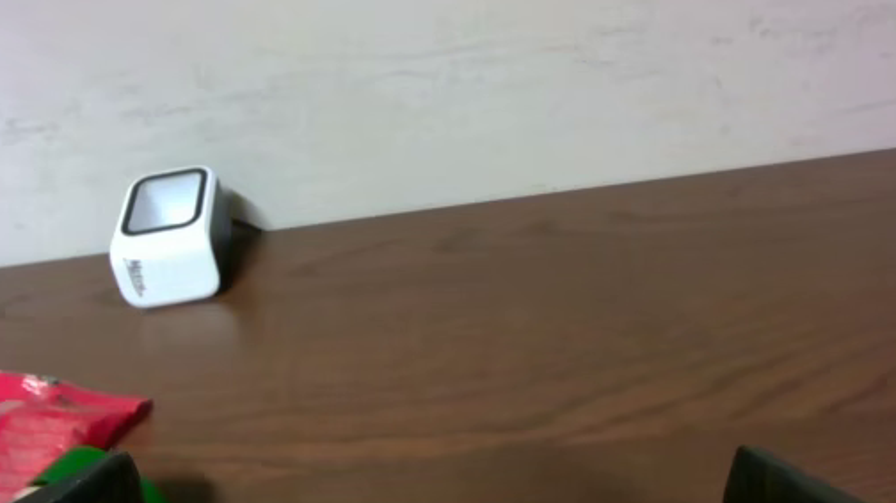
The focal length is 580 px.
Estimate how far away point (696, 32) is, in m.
0.525
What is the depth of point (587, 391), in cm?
34.4
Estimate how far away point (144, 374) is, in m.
0.428
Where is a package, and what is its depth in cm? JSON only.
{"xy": [31, 416], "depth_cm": 34.0}
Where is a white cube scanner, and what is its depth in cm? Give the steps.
Pixel: (173, 226)
Endpoints: (111, 247), (229, 227)
Size in the image = √((229 − 111)² + (247 − 227)²) = 120 px
Actual size ≈ 10.0 cm
Distance from the camera = focal length × actual size ÷ size in the image = 580 × 10.0 ÷ 120 = 48.3 cm
